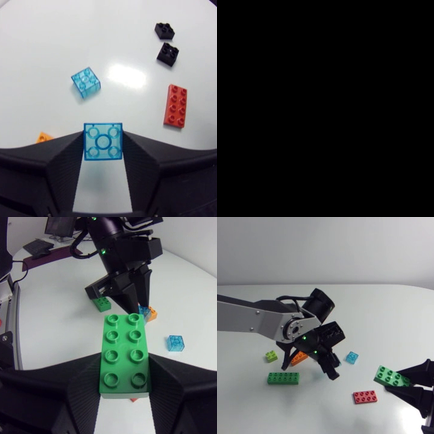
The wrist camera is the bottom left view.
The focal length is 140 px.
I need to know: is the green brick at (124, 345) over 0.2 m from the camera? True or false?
False
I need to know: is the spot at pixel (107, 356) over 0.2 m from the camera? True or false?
False
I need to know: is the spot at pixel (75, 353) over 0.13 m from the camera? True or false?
True
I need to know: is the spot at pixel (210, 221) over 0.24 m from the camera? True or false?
True
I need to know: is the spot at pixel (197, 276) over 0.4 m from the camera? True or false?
True
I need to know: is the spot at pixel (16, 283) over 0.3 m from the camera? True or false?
True
